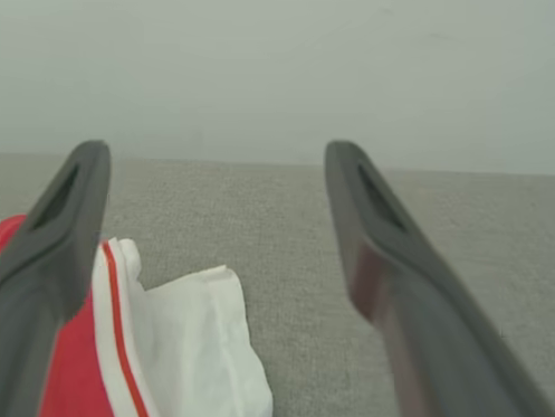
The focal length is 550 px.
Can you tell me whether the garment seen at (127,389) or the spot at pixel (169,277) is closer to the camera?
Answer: garment seen at (127,389)
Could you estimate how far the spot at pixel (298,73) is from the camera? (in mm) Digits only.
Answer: 628
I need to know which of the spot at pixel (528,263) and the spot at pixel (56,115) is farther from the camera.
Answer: spot at pixel (56,115)
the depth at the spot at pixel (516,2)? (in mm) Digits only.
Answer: 577
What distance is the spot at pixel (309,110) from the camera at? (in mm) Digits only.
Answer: 651
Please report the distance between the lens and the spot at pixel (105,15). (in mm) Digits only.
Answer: 601
